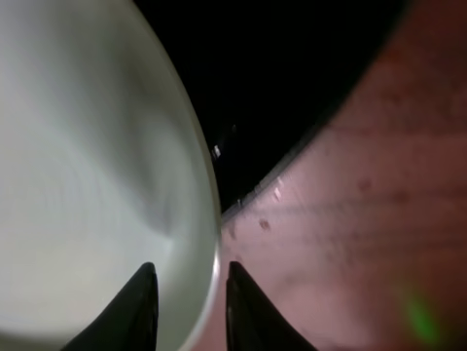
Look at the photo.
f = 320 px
(1) What planar move lines the claw up with the tray at [288, 79], no forward motion? Round it. Spell it out.
Solution: Three centimetres right; six centimetres up
(2) How much distance separates the camera from the tray at [288, 79]? Round it. Spell it out.
Solution: Nine centimetres
